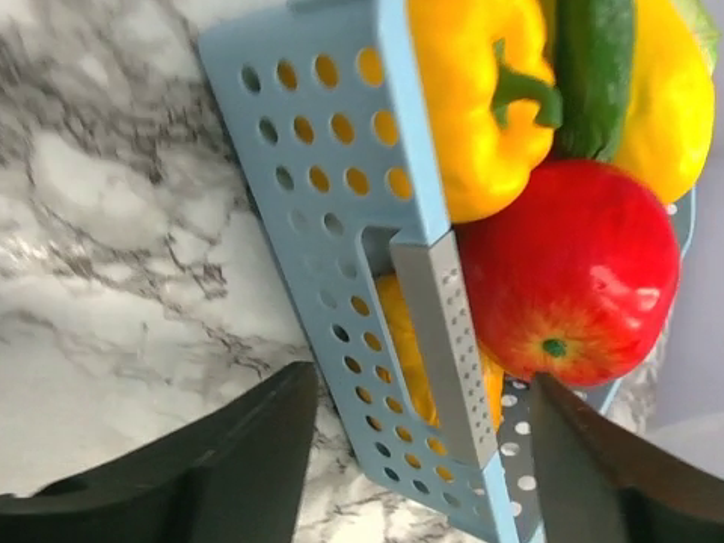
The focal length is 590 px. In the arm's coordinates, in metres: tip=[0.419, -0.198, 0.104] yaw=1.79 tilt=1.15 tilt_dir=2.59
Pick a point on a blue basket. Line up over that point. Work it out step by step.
Blue basket: at (299, 109)
Where the gripper would land: (207, 347)
Offset right in the image ≈ -0.001 m
Offset up in the image ≈ 0.070 m
Image right, in the arm's axes = (cos(yaw), sin(yaw)) = (cos(1.79), sin(1.79)) = (-0.217, 0.976)
Image up, in the arm's axes = (-sin(yaw), cos(yaw)) = (-0.976, -0.217)
Move = offset right × image right + offset up × image up = -0.001 × (-0.217, 0.976) + 0.070 × (-0.976, -0.217) = (-0.068, -0.016) m
New position = tip + move = (0.419, -0.198) + (-0.068, -0.016) = (0.351, -0.214) m
Length of the move = √((-0.068)² + (-0.016)²) = 0.070 m
Lined up already (within 0.02 m)? 0.070 ≥ 0.02, so no
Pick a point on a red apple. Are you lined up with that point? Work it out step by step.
Red apple: at (570, 273)
Where the gripper would land: (207, 347)
Offset right in the image ≈ 0.052 m
Offset up in the image ≈ 0.024 m
Image right, in the arm's axes = (cos(yaw), sin(yaw)) = (cos(1.79), sin(1.79)) = (-0.217, 0.976)
Image up, in the arm's axes = (-sin(yaw), cos(yaw)) = (-0.976, -0.217)
Move = offset right × image right + offset up × image up = 0.052 × (-0.217, 0.976) + 0.024 × (-0.976, -0.217) = (-0.035, 0.046) m
New position = tip + move = (0.419, -0.198) + (-0.035, 0.046) = (0.384, -0.152) m
Length of the move = √((-0.035)² + 0.046²) = 0.058 m
Lined up (within 0.02 m)? 0.058 ≥ 0.02, so no
